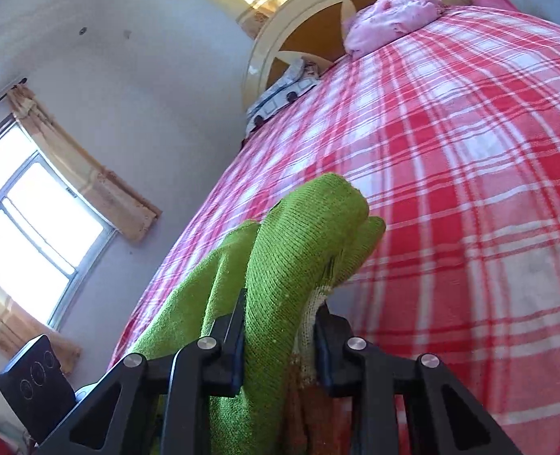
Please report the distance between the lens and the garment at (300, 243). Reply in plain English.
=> The range from the camera to the garment at (300, 243) is 10 centimeters.
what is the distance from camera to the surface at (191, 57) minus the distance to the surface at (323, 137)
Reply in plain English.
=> Measured from the camera, the surface at (191, 57) sits behind the surface at (323, 137) by 107 centimeters.
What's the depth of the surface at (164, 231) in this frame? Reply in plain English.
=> The surface at (164, 231) lies at roughly 170 centimeters from the camera.
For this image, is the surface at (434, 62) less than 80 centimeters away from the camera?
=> yes
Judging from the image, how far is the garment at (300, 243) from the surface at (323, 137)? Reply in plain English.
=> The garment at (300, 243) and the surface at (323, 137) are 48 centimeters apart.
